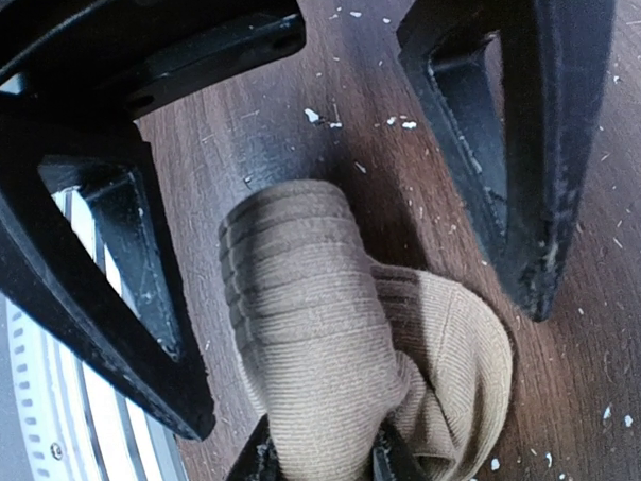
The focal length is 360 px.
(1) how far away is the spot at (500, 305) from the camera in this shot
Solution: ~4.0 inches
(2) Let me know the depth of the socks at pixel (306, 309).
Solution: ~2.9 inches
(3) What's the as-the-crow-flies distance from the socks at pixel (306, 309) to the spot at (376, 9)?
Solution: ~5.4 inches
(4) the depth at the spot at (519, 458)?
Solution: ~3.4 inches
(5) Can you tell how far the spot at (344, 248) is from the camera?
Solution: ~3.2 inches
